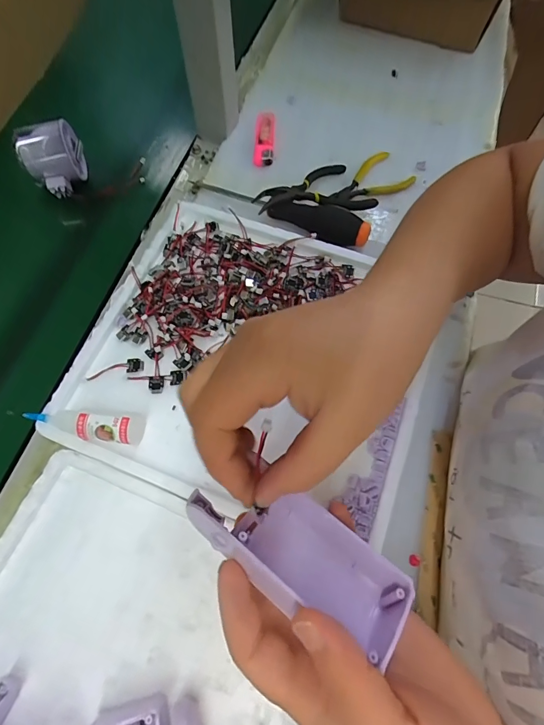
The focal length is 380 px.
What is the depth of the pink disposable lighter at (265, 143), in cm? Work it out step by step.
Edges: (267, 112), (262, 167)
True size ≈ 6.2 cm
Apparent size = sqrt((267 - 262)^2 + (167 - 112)^2) = 55 px
Distance = focal length * true size / apparent size = 380 * 6.2 / 55 = 42.8 cm
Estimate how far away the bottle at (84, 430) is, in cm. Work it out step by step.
Edges: (23, 417), (146, 422)
True size ≈ 9.3 cm
Apparent size = sqrt((146 - 23)^2 + (422 - 417)^2) = 123 px
Distance = focal length * true size / apparent size = 380 * 9.3 / 123 = 28.7 cm
